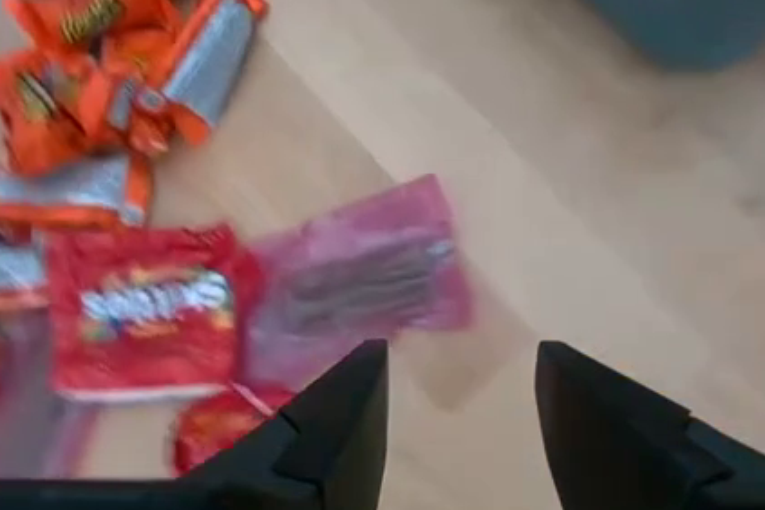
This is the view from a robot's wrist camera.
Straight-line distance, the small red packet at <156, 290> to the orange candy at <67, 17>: 5 in.
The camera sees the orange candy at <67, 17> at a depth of 10 in.
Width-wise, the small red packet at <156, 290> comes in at 3 in.
